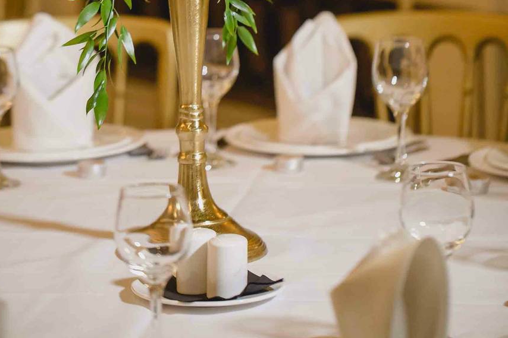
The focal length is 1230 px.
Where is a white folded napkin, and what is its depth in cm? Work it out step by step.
Location: (51, 90)
Edges: (46, 14), (55, 148)
Apparent size = √((55 - 46)² + (148 - 14)²) = 134 px
Physical size ≈ 18.6 cm
Depth = focal length × physical size / apparent size = 1230 × 18.6 / 134 = 170.7 cm
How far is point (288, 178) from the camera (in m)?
1.629
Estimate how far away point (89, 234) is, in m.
1.415
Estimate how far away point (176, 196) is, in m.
1.114
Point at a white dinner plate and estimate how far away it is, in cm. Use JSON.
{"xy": [11, 154], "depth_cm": 168.2}
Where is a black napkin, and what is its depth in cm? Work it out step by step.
Location: (248, 290)
Edges: (163, 295), (283, 280)
Apparent size = √((283 - 163)² + (295 - 280)²) = 121 px
Physical size ≈ 12.2 cm
Depth = focal length × physical size / apparent size = 1230 × 12.2 / 121 = 124.0 cm
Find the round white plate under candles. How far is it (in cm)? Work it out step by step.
Location: (240, 300)
Edges: (134, 293), (279, 293)
Apparent size = 279 - 134 = 145 px
Physical size ≈ 14.4 cm
Depth = focal length × physical size / apparent size = 1230 × 14.4 / 145 = 122.2 cm
